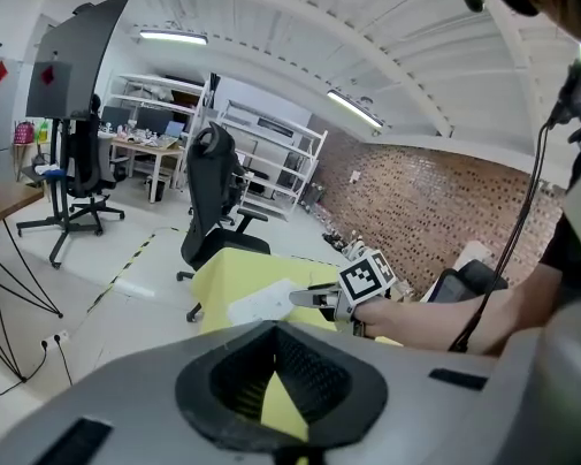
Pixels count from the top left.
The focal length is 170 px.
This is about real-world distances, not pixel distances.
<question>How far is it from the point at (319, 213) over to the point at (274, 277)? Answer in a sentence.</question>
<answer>As the crow flies, the point at (319, 213) to the point at (274, 277) is 4.5 metres.</answer>
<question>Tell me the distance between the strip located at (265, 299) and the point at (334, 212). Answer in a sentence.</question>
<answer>A straight line from the strip located at (265, 299) to the point at (334, 212) would be 4.4 metres long.</answer>
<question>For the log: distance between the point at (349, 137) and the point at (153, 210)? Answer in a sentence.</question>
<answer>The straight-line distance between the point at (349, 137) and the point at (153, 210) is 5.2 metres.</answer>
